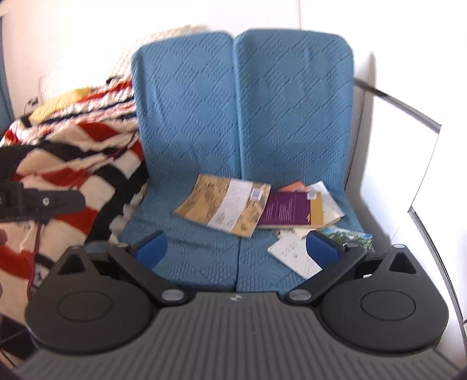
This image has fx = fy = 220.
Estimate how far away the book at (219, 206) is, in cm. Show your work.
Real span ≈ 16.3 cm
Edges: (213, 228), (229, 178)
Apparent span = √((229 − 213)² + (228 − 178)²) = 52 px
Depth = focal length × real span ÷ apparent span = 220 × 16.3 ÷ 52 = 69.0 cm
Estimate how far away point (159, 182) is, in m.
0.73
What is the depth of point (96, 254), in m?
0.08
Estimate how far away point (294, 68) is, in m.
0.50
